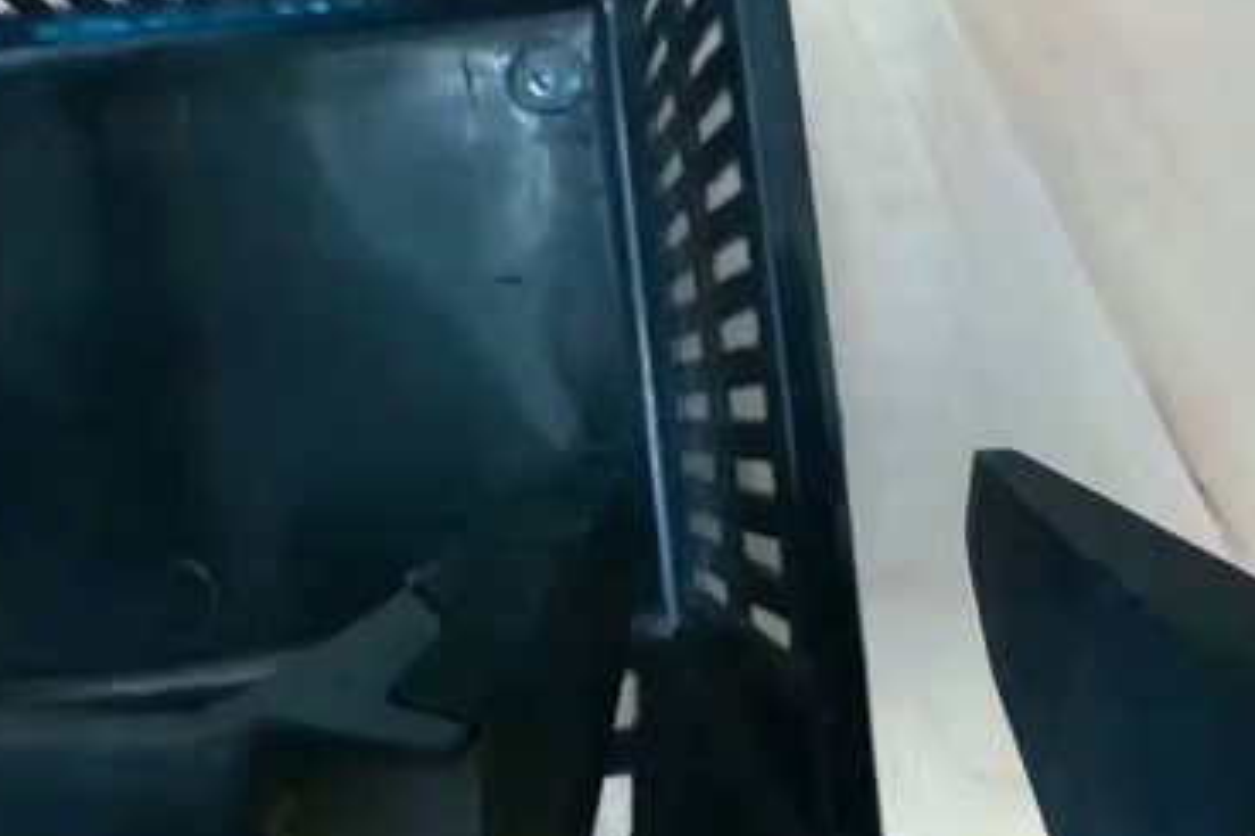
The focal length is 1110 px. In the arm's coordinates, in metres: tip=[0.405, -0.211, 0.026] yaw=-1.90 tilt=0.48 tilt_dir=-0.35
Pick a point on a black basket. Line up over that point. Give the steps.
Black basket: pixel (240, 537)
Where the gripper would land: (823, 503)
Offset right in the image ≈ -0.071 m
Offset up in the image ≈ -0.004 m
Image right, in the arm's axes = (cos(yaw), sin(yaw)) = (cos(-1.90), sin(-1.90)) = (-0.323, -0.946)
Image up, in the arm's axes = (-sin(yaw), cos(yaw)) = (0.946, -0.323)
Move = offset right × image right + offset up × image up = -0.071 × (-0.323, -0.946) + (-0.004) × (0.946, -0.323) = (0.019, 0.068) m
Goal = tip + move = (0.405, -0.211) + (0.019, 0.068) = (0.424, -0.143) m
Distance to move = √(0.019² + 0.068²) = 0.071 m
Already lined up (within 0.02 m)? 0.071 ≥ 0.02, so no
